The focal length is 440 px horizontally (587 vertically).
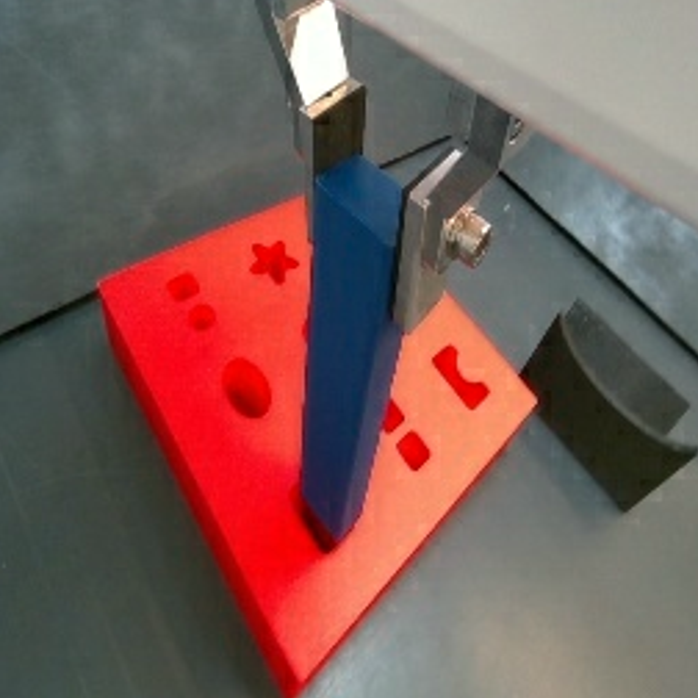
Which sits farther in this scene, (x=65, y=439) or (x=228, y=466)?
(x=65, y=439)

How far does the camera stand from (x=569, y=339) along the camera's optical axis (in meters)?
0.35

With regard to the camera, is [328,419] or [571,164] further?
[571,164]

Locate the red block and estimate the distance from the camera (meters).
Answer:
[203, 353], 0.281 meters

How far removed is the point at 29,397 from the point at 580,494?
1.382 ft

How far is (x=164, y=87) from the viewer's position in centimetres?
35.9

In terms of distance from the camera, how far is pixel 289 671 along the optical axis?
21.2cm

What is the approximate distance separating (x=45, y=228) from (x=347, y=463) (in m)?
0.27

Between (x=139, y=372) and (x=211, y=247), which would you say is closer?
(x=139, y=372)

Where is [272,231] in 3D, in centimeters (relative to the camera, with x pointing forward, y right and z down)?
(35.5, -6.2, -7.2)

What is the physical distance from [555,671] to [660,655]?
8.7 cm

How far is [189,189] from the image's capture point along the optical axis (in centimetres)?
37.9

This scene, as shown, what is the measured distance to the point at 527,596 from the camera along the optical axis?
0.30 meters

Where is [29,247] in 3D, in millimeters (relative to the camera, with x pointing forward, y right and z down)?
(306, -230, -55)

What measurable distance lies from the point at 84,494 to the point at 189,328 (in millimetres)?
101

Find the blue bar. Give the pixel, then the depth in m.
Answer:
(347, 339), 0.156 m

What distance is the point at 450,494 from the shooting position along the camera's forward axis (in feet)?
0.90

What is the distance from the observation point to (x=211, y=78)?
1.262 ft

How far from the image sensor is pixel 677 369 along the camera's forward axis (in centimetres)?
47.6
